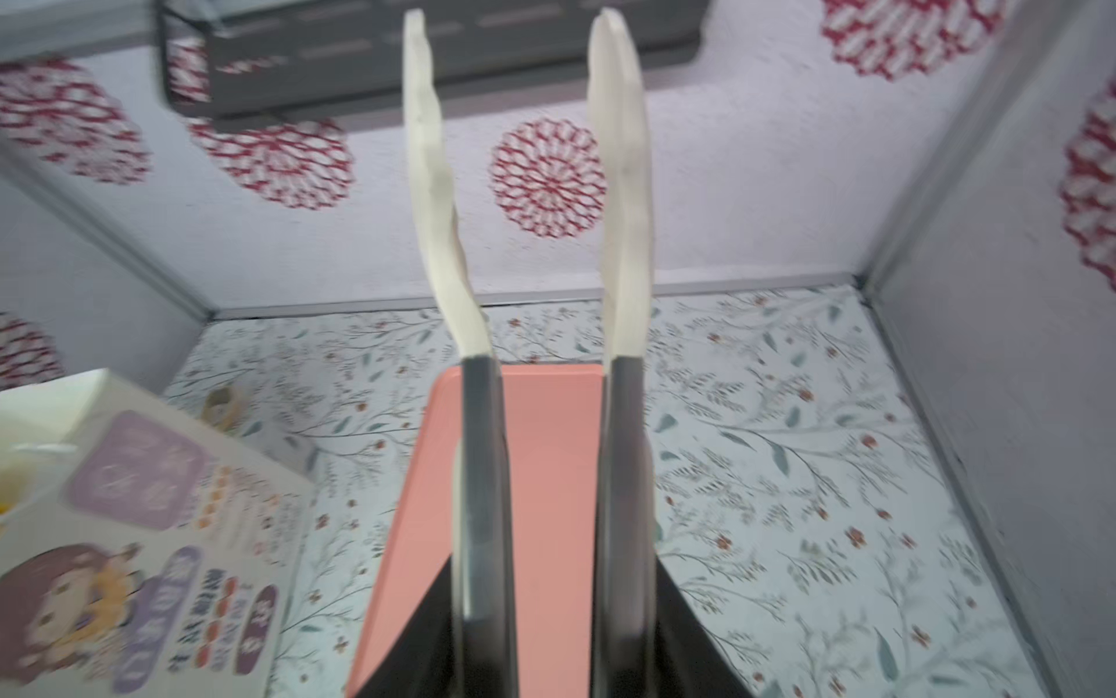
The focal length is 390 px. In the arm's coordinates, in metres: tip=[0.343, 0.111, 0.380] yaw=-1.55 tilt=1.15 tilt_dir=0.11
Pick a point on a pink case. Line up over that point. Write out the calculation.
Pink case: pixel (552, 396)
Spot straight below the gripper: (625, 641)
Gap right in the image: about -0.068 m
Gap up in the image: about 0.255 m
Image right, in the arm's axes = (cos(yaw), sin(yaw)) = (cos(-1.55), sin(-1.55)) = (0.021, -1.000)
Image up, in the arm's axes = (-sin(yaw), cos(yaw)) = (1.000, 0.021)
Move = gap right * image right + gap up * image up = -0.068 * (0.021, -1.000) + 0.255 * (1.000, 0.021) = (0.254, 0.073) m
New position = tip + move = (0.343, 0.111) + (0.254, 0.073) = (0.597, 0.184) m
Length of the move = sqrt(0.254^2 + 0.073^2) = 0.264 m
Lined up already (within 0.02 m)? 0.264 >= 0.02, so no
